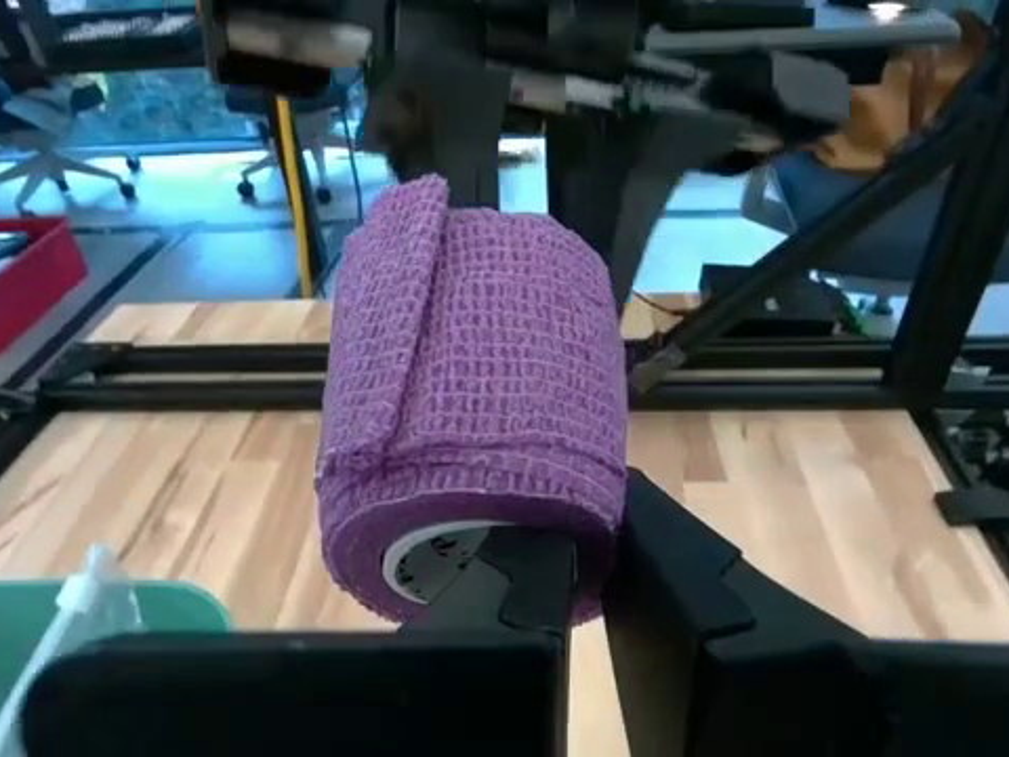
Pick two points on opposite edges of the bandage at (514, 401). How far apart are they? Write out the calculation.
True size ≈ 4.3 cm
Endpoints: (322, 396), (627, 405)
Size in the image = √((627 - 322)² + (405 - 396)²) = 305 px
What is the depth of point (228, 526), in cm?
49.1
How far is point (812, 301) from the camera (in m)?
0.620
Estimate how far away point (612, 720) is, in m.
0.364
